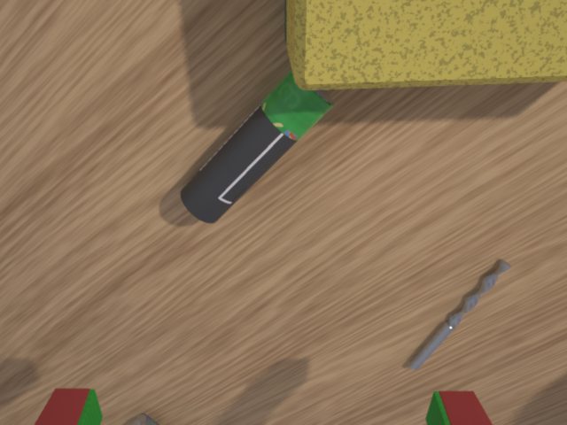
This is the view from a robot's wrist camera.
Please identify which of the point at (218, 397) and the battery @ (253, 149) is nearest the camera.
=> battery @ (253, 149)
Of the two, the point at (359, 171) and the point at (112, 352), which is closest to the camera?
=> point at (359, 171)
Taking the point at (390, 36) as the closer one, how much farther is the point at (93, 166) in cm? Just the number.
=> 4.9
